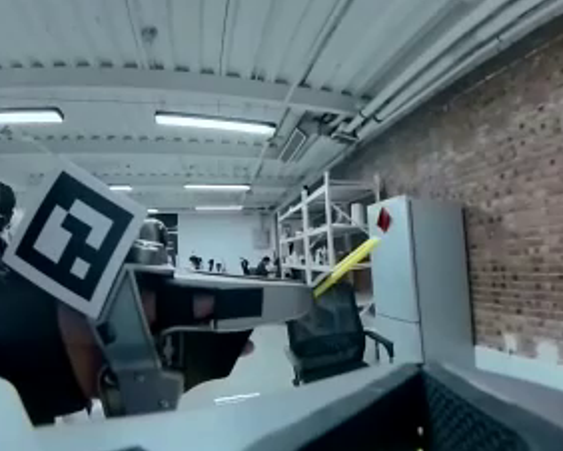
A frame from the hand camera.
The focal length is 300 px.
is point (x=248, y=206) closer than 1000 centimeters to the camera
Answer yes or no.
yes

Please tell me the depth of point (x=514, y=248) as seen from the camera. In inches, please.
I'd say 58.6 inches.

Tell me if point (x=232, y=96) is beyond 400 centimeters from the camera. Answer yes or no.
no

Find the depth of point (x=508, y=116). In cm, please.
Somewhere near 148.6 centimeters.

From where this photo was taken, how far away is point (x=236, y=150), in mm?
Roughly 4616 millimeters.

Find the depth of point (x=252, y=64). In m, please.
Estimated at 2.688 meters.

